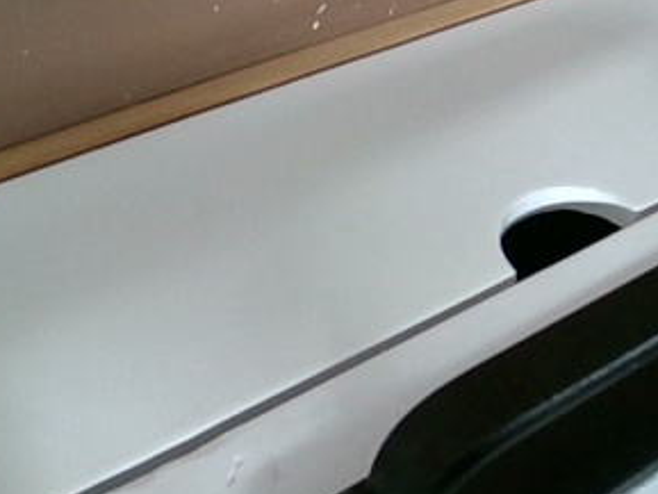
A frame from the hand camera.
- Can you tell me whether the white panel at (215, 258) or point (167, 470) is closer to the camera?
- point (167, 470)
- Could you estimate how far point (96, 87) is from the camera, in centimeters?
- 25.7 centimeters
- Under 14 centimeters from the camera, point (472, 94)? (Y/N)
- N
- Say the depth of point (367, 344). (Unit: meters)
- 0.209 meters
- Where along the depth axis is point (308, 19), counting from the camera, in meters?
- 0.283 meters
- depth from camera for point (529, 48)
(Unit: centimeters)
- 29.5 centimeters
